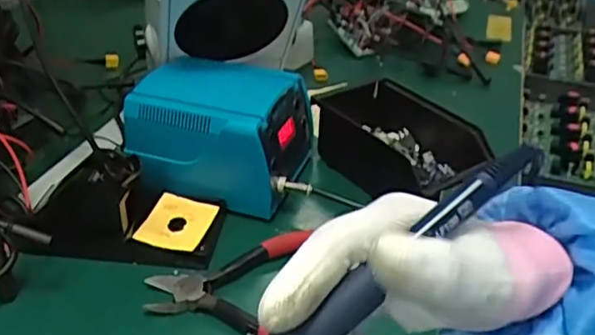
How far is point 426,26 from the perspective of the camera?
3.039 feet

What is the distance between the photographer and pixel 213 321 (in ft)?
1.424

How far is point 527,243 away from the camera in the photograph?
274 mm

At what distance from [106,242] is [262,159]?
0.477 ft

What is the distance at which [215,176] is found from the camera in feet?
1.742

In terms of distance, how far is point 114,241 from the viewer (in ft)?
1.605

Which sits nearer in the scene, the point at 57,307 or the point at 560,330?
the point at 560,330

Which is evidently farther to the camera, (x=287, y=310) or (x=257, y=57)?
(x=257, y=57)

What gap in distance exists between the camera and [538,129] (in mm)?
1199

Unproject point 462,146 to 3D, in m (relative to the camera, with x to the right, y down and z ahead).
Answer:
(0.187, -0.024, 0.677)

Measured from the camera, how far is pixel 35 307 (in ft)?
1.450

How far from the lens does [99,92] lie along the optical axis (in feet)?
2.535

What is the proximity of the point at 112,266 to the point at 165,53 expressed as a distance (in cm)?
23.1

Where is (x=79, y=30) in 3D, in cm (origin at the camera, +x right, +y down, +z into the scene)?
(-44.1, -27.8, 120.4)

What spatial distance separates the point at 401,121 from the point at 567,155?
0.535 meters

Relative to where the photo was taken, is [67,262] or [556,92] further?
[556,92]

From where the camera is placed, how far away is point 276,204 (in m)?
0.527

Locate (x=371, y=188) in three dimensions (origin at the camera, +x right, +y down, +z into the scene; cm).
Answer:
(7.1, 2.0, 57.0)

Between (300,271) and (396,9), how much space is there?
2.528 ft

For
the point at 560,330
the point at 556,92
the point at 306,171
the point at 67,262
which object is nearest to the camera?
the point at 560,330

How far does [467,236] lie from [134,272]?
31.4 centimetres

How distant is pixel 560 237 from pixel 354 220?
0.106 metres

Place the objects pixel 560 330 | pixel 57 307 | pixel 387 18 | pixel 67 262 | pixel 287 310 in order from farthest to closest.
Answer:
pixel 387 18 > pixel 67 262 > pixel 57 307 > pixel 560 330 > pixel 287 310
